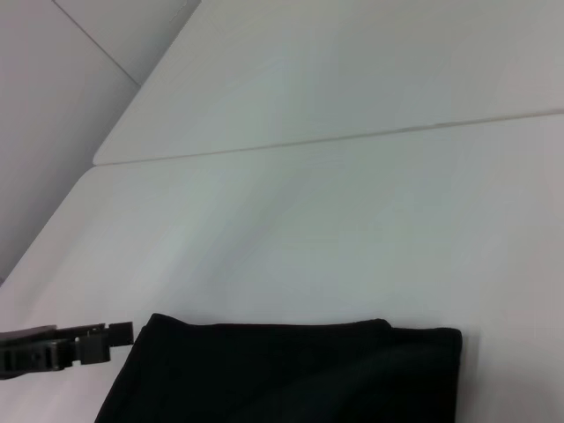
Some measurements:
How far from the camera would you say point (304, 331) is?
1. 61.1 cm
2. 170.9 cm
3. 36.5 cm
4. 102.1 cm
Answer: 3
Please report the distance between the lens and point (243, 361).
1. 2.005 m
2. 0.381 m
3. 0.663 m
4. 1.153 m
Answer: 2
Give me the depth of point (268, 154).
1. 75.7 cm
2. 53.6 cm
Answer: 2
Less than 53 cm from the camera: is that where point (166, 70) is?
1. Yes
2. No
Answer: 2
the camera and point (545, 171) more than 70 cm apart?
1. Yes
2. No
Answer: 2
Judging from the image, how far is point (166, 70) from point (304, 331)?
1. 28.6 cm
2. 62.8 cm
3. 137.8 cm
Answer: 2
